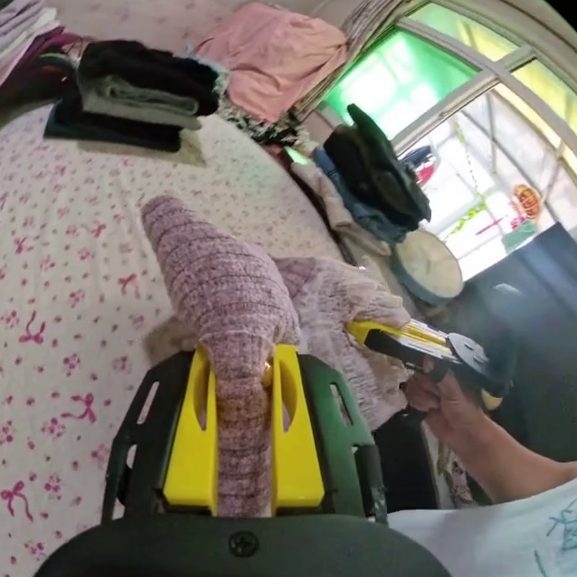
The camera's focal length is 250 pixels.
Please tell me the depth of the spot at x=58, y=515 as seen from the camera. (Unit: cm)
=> 7.1
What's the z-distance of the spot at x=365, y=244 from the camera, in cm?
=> 70.9
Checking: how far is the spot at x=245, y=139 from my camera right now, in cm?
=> 67.3
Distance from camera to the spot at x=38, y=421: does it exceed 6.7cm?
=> yes
